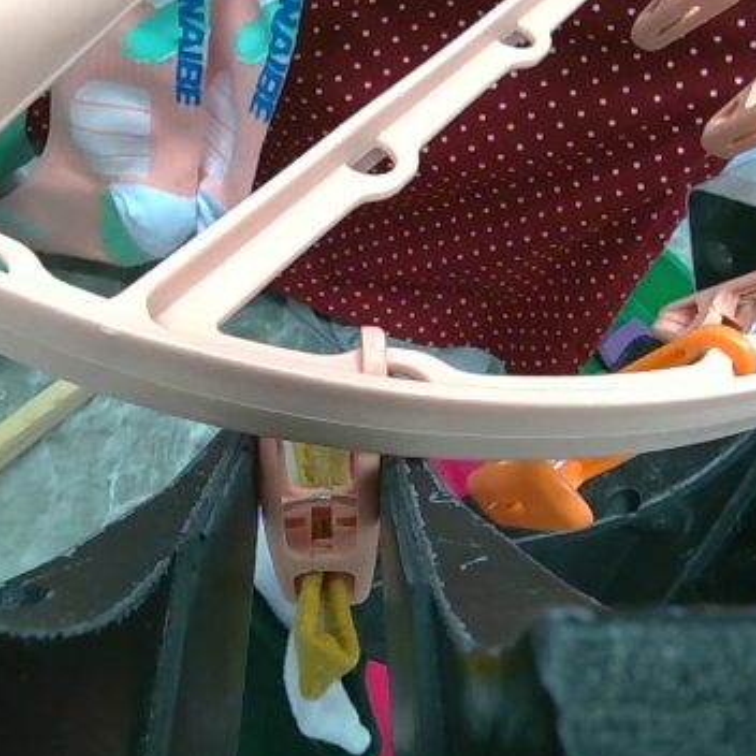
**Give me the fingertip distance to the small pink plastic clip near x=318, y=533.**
2.1 cm

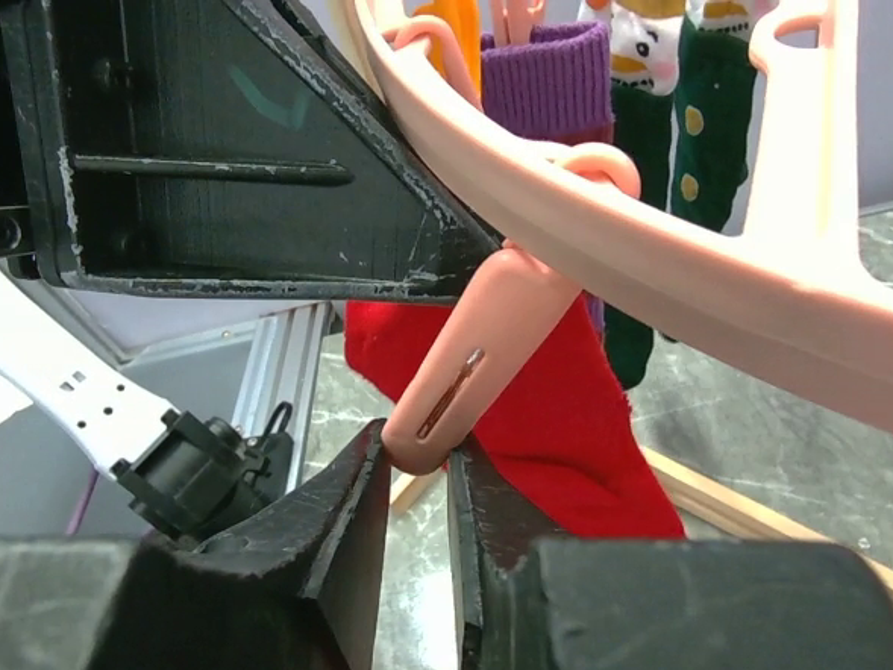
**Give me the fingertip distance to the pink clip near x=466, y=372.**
4.2 cm

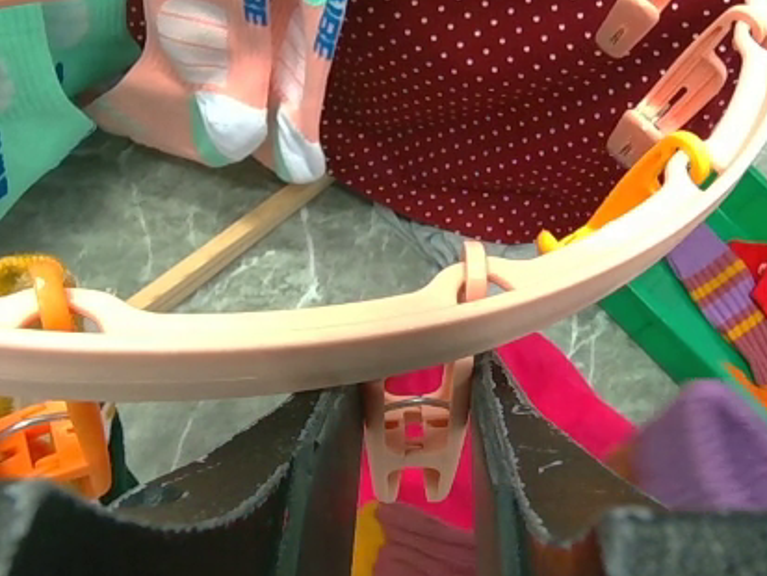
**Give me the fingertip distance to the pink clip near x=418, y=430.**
1.3 cm

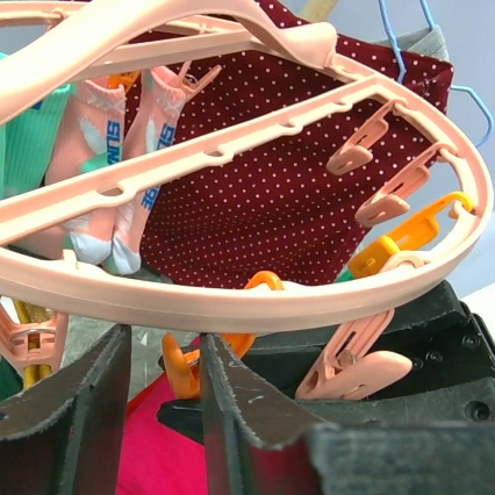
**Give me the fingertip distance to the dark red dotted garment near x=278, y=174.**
37.5 cm

